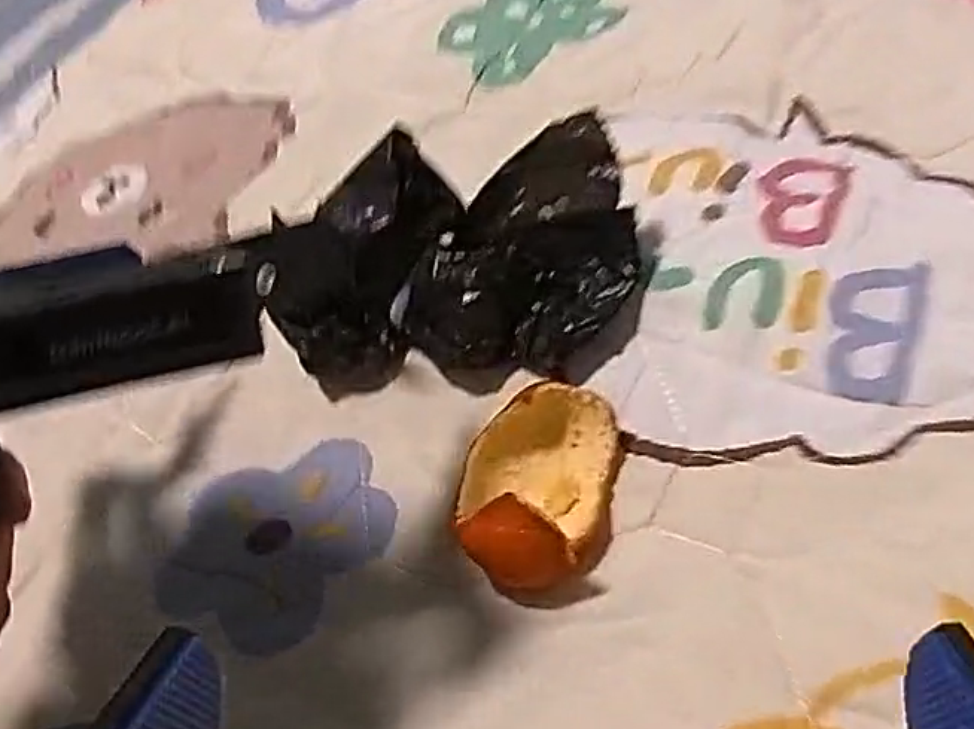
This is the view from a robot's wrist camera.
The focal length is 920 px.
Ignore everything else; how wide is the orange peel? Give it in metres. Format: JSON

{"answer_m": 0.041}

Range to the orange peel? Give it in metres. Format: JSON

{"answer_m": 0.217}

